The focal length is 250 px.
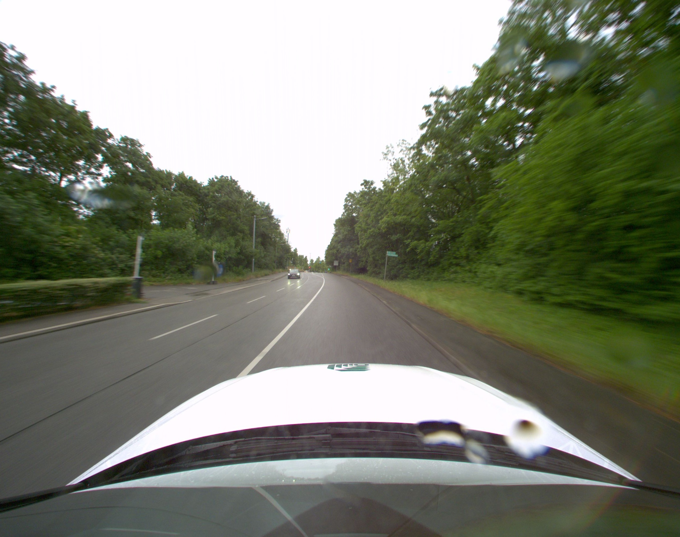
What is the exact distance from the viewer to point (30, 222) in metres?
14.4

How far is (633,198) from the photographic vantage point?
5014mm

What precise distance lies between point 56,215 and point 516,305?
27992 millimetres

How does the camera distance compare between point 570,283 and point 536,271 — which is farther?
point 536,271

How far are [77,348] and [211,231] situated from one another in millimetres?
29215

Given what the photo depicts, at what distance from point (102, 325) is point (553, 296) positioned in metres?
12.6

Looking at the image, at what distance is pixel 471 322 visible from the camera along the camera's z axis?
634cm

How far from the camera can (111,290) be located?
379 inches

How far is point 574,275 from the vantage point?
22.8 feet

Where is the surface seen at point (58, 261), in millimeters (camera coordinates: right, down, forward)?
(-17876, -349, 15902)

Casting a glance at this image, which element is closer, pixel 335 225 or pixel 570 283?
pixel 570 283

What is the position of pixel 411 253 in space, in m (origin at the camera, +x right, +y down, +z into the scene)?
(6.77, -1.30, 25.83)

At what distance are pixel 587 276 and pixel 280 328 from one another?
24.8ft

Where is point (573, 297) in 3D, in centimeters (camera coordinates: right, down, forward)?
(559, 73, 623)

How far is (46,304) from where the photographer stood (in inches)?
293

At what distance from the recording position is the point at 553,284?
7385 millimetres

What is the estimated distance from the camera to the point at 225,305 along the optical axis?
35.6ft

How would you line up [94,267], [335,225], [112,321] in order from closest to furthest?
[112,321] < [94,267] < [335,225]

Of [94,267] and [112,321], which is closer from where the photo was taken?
[112,321]

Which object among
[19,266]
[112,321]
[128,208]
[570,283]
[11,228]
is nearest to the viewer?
[570,283]

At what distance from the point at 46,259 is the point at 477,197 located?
23408mm

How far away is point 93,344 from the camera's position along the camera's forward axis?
17.1 ft

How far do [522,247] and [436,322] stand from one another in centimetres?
557
